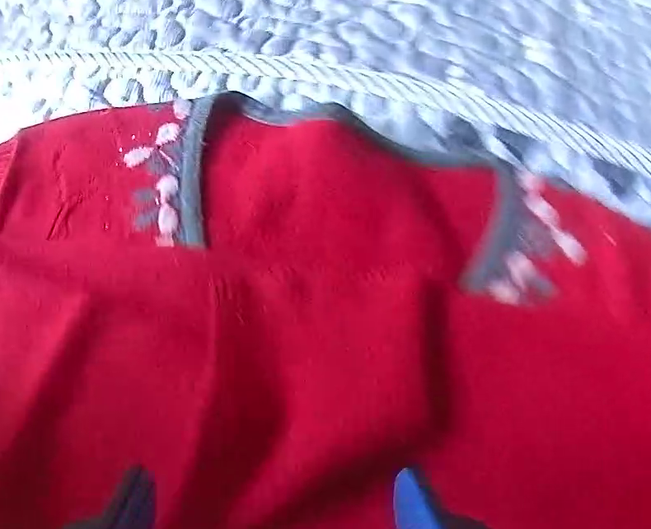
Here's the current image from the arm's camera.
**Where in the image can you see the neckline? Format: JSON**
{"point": [340, 133]}

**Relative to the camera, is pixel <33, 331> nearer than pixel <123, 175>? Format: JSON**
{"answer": true}

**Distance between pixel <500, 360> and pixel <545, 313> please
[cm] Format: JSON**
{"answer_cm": 2.9}

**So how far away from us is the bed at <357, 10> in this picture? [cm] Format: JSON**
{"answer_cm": 27.9}

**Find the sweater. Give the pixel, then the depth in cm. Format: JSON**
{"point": [316, 339], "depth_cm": 18.8}

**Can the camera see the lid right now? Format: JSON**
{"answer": false}

